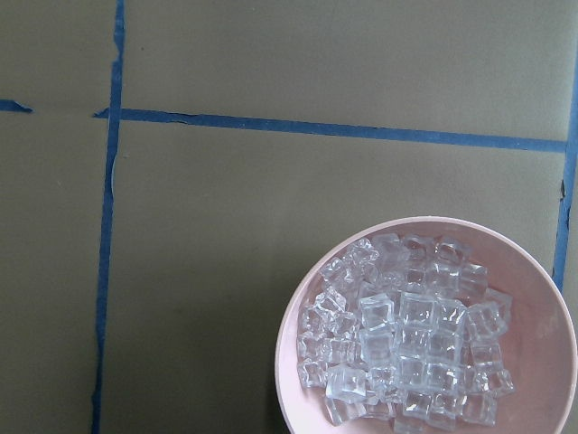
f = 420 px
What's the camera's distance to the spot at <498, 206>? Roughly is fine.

0.37 m

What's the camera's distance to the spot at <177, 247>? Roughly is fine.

0.38 m

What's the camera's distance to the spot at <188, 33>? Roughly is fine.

0.37 m

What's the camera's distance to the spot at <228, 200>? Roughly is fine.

0.37 m

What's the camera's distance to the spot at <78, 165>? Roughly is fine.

0.37 m

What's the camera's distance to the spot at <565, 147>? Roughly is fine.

0.37 m

